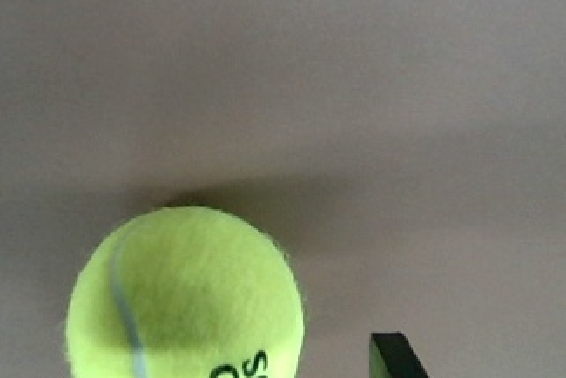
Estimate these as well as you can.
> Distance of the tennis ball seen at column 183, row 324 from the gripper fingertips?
about 8 mm
